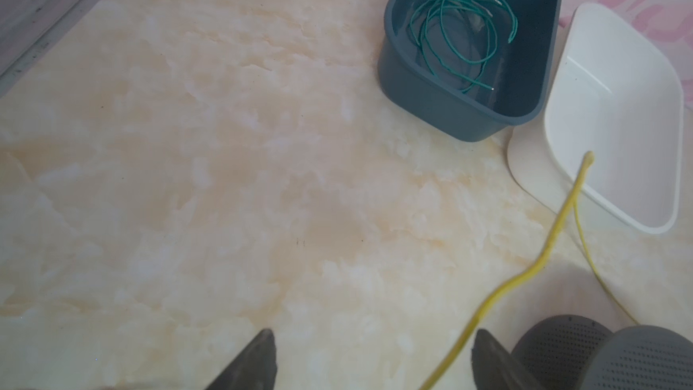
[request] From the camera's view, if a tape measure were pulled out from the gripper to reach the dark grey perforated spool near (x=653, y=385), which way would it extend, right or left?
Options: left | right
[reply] right
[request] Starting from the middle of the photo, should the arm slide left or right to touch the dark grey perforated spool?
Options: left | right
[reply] right
